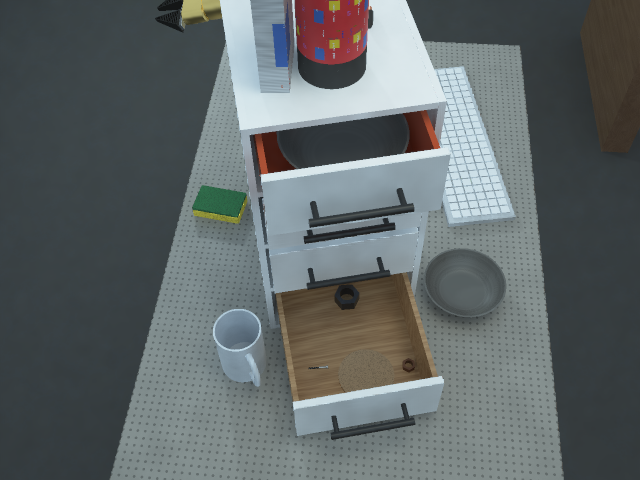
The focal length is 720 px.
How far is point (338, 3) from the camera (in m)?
0.808
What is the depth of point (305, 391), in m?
1.182
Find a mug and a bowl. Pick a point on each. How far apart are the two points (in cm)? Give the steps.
Mug: at (239, 336), depth: about 122.9 cm
Bowl: at (465, 282), depth: about 131.0 cm
Gap in the image plane: about 40.9 cm
Depth gap = 131.0 - 122.9 = 8.1 cm
Total distance = sqrt(gap in the image plane^2 + depth gap^2) = sqrt(40.9^2 + 8.1^2) = 41.7 cm
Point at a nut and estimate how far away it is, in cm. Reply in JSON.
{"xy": [349, 291], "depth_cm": 128.0}
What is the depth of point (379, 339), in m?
1.235
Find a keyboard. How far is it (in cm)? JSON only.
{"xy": [469, 158], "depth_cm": 146.8}
